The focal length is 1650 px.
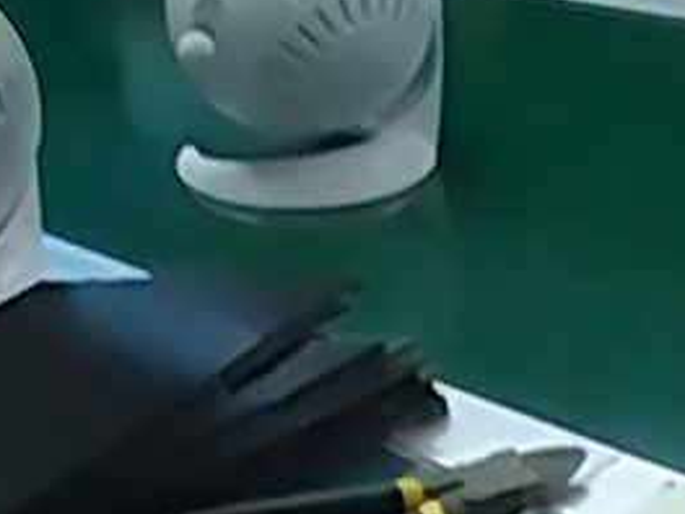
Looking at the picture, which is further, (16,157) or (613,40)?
(613,40)

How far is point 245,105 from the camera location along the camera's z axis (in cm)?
70.0

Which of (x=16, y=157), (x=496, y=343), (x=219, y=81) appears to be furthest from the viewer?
(x=496, y=343)

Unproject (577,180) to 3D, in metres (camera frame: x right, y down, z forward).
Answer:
(0.107, -0.035, 0.760)

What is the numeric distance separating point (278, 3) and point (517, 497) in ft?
0.857

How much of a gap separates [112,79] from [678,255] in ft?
5.890

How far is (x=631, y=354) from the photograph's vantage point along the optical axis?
798mm

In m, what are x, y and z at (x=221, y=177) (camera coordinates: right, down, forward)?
(-0.052, -0.034, 0.711)

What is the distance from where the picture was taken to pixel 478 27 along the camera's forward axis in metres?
0.725

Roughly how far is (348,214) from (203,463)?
0.842 ft

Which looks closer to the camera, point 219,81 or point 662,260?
point 219,81

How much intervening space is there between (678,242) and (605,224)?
43 mm

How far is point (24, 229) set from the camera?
62.7cm

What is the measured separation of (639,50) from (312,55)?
0.176 metres

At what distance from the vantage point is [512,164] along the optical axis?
74.4cm

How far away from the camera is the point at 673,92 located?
770 millimetres

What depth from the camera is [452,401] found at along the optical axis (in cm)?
52.5

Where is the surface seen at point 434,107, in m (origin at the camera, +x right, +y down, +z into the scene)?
(0.040, -0.066, 0.728)

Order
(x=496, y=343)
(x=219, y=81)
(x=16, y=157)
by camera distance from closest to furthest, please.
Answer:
(x=16, y=157) → (x=219, y=81) → (x=496, y=343)

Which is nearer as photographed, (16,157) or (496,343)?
(16,157)

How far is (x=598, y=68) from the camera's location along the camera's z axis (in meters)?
0.752

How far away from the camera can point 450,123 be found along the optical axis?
2.401 ft

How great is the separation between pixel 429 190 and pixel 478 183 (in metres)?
0.024
